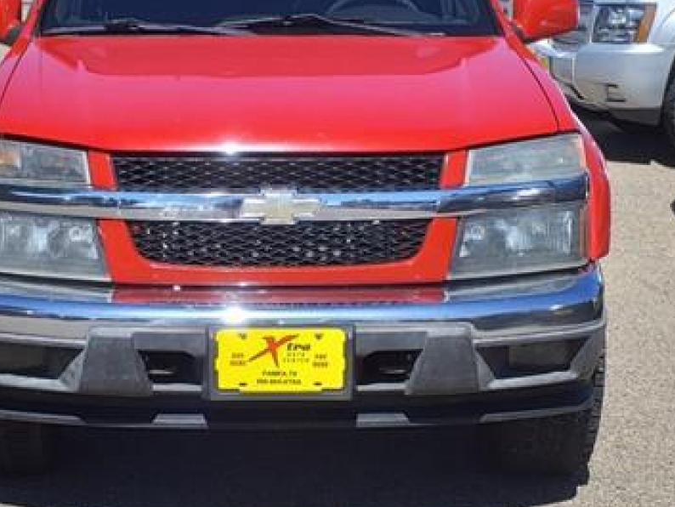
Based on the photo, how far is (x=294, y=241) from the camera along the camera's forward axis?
3.57 metres

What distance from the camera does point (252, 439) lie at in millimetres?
4583

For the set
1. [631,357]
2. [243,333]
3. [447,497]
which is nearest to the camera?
[243,333]

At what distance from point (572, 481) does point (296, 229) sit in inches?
51.9

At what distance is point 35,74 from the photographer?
3.99m

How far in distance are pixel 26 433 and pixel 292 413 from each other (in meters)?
0.88

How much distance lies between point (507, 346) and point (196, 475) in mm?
1234

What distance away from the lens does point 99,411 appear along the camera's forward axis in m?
3.61

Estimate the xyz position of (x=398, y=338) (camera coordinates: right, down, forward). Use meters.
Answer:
(0.15, 0.21, 3.47)

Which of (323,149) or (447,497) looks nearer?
(323,149)

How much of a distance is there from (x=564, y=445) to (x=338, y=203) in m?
1.10

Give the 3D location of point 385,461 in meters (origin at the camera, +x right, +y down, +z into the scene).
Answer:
(0.15, 0.66, 4.42)

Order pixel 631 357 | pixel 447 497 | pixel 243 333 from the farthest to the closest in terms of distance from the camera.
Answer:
1. pixel 631 357
2. pixel 447 497
3. pixel 243 333

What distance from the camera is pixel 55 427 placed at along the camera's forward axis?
13.8 ft

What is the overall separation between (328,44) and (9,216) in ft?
4.10

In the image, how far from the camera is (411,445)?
4.56 metres

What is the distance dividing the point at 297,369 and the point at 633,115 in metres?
6.39

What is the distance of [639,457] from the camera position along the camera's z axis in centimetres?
448

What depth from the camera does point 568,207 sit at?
12.1 feet

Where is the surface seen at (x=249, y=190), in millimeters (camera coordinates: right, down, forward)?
(-225, -162, 3530)

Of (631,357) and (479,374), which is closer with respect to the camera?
(479,374)

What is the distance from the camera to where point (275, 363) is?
3.47 meters

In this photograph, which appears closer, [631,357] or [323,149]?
[323,149]
